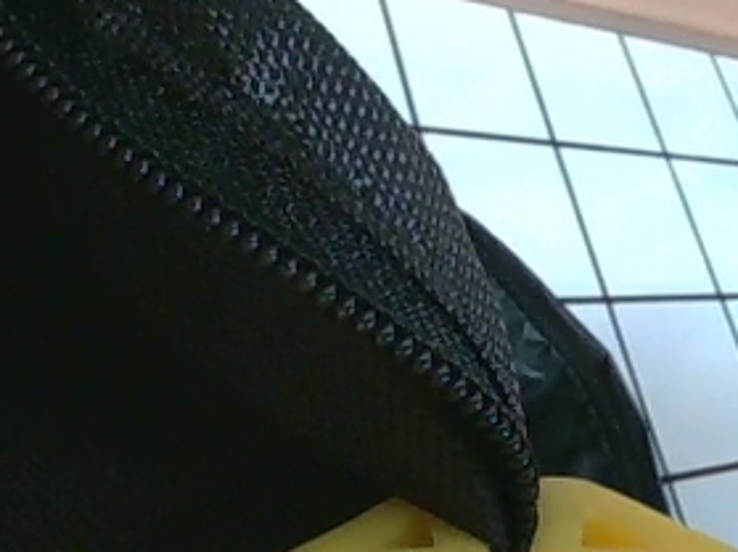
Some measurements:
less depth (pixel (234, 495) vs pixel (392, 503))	pixel (392, 503)
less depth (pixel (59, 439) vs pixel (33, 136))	pixel (33, 136)
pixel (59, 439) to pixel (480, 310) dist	5.7 centimetres
